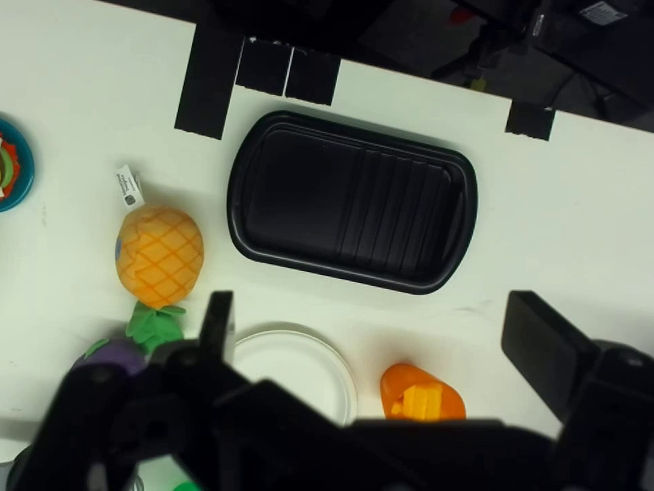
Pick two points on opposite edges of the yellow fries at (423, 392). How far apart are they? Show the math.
Physical size ≈ 7.9 cm
Edges: (379, 392), (457, 392)
Size in pixels = 457 − 379 = 78 px
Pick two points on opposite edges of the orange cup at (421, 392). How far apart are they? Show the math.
Physical size ≈ 7.7 cm
Edges: (380, 392), (456, 392)
Size in pixels = 456 − 380 = 76 px
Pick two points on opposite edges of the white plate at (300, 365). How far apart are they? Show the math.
Physical size ≈ 14.2 cm
Edges: (243, 335), (355, 391)
Size in pixels = √((355 − 243)² + (391 − 335)²) = 125 px
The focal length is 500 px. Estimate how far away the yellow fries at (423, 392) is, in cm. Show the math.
Distance = focal length × physical size / size in pixels = 500 × 7.9 / 78 = 50.6 cm
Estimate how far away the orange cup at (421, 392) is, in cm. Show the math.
Distance = focal length × physical size / size in pixels = 500 × 7.7 / 76 = 50.7 cm
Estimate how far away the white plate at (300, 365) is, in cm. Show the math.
Distance = focal length × physical size / size in pixels = 500 × 14.2 / 125 = 56.8 cm
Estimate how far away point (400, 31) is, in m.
1.236
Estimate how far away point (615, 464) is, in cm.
7.5
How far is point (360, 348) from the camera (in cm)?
56.5
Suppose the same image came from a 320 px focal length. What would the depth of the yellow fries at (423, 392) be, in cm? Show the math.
Distance = focal length × physical size / size in pixels = 320 × 7.9 / 78 = 32.4 cm
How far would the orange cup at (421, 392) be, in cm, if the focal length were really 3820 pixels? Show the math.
Distance = focal length × physical size / size in pixels = 3820 × 7.7 / 76 = 387.0 cm
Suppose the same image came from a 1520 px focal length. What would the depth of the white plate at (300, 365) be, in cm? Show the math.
Distance = focal length × physical size / size in pixels = 1520 × 14.2 / 125 = 172.7 cm
